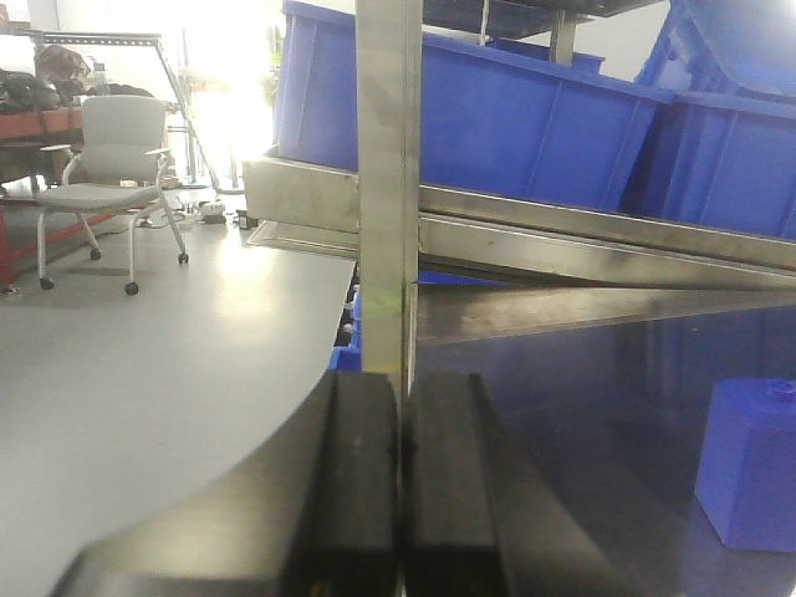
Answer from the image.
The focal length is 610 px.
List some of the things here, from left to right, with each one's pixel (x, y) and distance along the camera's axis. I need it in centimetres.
gray office chair: [122, 151]; 273.7 cm
metal post: [388, 34]; 57.7 cm
blue plastic box: [424, 276]; 68.0 cm
large blue plastic bin: [499, 122]; 72.5 cm
metal post: [564, 30]; 145.1 cm
blue plastic box: [715, 161]; 69.9 cm
large blue plastic bin: [741, 47]; 92.9 cm
blue plastic box: [745, 486]; 28.5 cm

